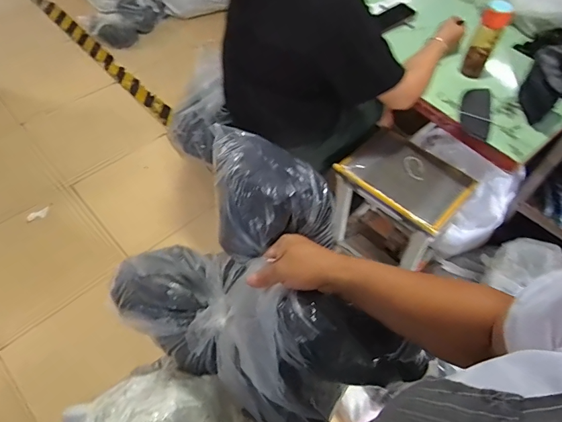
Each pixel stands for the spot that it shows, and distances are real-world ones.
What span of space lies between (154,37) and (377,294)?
2.308m

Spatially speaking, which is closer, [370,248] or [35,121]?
[370,248]

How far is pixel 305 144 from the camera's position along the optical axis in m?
1.111

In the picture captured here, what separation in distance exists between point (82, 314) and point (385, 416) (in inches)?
58.71

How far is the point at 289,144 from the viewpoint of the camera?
3.676 feet

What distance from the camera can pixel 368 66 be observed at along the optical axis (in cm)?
98.2

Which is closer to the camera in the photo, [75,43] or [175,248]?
[175,248]

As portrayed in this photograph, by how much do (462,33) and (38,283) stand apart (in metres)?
1.650

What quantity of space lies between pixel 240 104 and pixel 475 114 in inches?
24.90

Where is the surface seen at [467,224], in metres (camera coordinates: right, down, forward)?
(0.584, 0.043, 1.218)

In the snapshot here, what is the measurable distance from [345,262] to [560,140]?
0.970 metres

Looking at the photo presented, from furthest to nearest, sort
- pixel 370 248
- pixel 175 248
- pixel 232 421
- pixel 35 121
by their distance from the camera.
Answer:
pixel 35 121 > pixel 370 248 > pixel 175 248 > pixel 232 421

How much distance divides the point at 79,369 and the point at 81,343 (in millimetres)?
87

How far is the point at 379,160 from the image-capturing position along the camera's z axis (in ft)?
3.755

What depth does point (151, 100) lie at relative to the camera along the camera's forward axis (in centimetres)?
208.2

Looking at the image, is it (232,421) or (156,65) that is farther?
(156,65)

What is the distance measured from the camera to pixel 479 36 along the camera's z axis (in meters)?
1.035

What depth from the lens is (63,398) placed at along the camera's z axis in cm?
141.6

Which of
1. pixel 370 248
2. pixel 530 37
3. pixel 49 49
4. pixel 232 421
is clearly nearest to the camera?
pixel 232 421

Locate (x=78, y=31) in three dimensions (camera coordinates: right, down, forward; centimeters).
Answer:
(-113.9, -101.0, 234.2)

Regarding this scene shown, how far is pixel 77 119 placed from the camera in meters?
2.029

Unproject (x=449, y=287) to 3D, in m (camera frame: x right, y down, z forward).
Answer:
(0.190, 0.087, 0.441)

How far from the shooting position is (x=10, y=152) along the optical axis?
1929 mm
